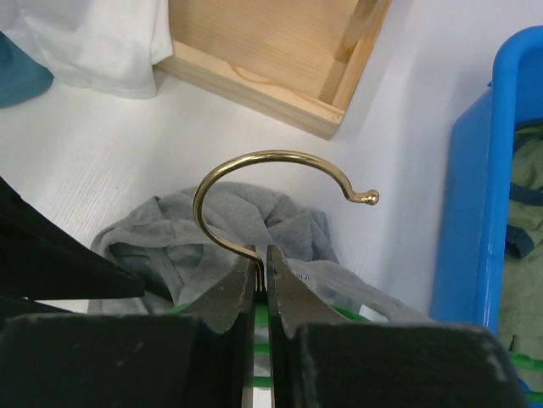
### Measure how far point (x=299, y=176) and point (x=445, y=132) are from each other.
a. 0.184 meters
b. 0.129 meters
a

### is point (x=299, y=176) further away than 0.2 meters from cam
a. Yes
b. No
a

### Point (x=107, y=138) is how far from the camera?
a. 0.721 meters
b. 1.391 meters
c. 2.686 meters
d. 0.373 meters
d

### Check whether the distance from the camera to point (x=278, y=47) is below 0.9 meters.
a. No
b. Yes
b

